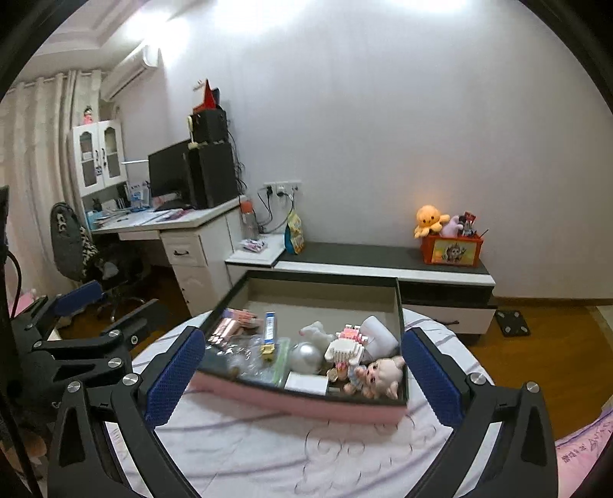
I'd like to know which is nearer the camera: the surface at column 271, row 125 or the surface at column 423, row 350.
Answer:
surface at column 423, row 350
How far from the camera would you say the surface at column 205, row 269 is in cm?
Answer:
115.7
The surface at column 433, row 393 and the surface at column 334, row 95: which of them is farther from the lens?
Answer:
surface at column 334, row 95
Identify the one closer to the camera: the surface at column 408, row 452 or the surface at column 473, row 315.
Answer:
surface at column 408, row 452
